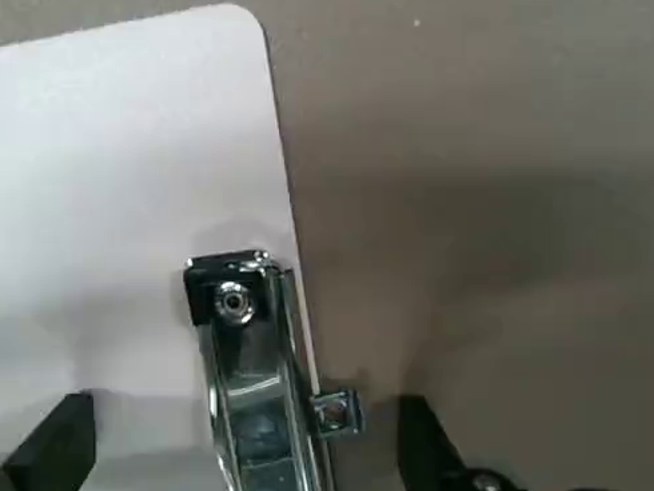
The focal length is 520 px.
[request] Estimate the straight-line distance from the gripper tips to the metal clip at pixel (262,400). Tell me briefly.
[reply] Measured at the fingertips, my distance to the metal clip at pixel (262,400) is 2.6 cm.
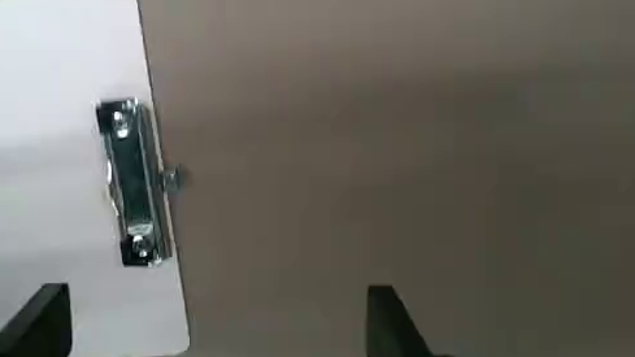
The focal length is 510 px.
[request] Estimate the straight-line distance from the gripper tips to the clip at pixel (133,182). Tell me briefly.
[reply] Measured at the fingertips, my distance to the clip at pixel (133,182) is 13.4 cm.
